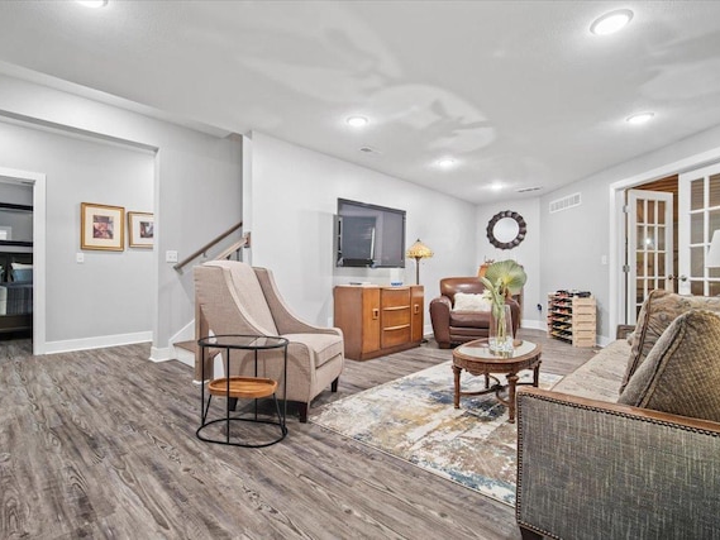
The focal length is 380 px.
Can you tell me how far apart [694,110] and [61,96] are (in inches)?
213

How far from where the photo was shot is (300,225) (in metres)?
4.07

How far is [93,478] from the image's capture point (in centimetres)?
169

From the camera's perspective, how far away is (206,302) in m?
2.56

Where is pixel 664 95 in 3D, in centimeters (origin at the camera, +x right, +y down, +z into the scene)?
(224, -128, 286)

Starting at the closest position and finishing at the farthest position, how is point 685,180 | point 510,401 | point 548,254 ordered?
point 510,401 → point 685,180 → point 548,254

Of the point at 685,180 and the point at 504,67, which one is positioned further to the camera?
the point at 685,180

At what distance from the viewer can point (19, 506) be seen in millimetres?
1485

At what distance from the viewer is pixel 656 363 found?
102 cm

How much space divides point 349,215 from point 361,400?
2312 mm

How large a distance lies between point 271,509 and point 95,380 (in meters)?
2.61

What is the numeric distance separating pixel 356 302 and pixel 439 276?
8.55 ft

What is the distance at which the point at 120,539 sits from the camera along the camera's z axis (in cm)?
131

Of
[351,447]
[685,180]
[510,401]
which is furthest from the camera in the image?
[685,180]

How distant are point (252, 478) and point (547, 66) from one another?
9.47ft

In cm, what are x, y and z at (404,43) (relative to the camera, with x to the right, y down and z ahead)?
(25, -131, 220)

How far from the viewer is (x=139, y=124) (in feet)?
12.9

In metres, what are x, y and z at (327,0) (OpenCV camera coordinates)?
(-0.16, -1.31, 1.84)

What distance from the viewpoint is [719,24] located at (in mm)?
2038

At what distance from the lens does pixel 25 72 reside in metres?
3.05

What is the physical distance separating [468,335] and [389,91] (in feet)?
9.57

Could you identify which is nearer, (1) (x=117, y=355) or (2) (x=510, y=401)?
(2) (x=510, y=401)

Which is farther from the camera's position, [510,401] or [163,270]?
[163,270]
